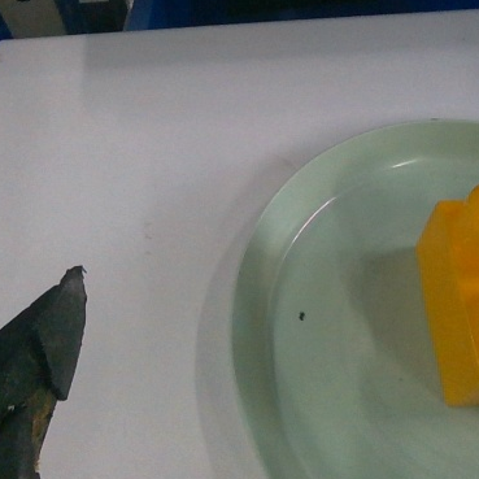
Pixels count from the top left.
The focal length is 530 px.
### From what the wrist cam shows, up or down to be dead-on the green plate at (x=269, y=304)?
down

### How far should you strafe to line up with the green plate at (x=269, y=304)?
0.1 centimeters left

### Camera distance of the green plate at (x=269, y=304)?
approximately 20.4 centimeters

